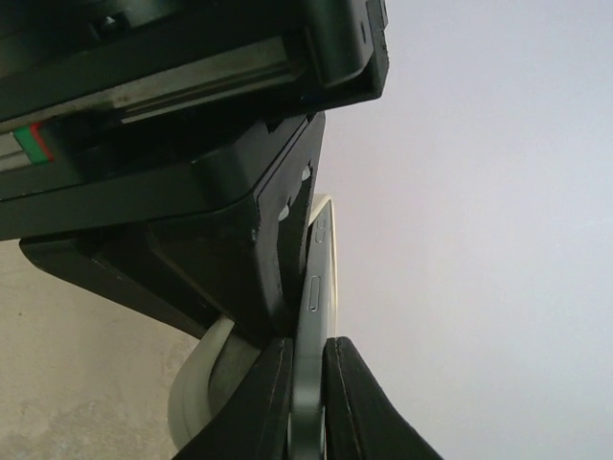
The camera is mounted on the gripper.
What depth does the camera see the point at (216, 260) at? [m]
0.071 m
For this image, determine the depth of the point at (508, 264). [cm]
45.4 cm
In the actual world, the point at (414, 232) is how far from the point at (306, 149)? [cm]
43.3 cm
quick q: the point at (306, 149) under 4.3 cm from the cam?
no
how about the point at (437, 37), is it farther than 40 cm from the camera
yes
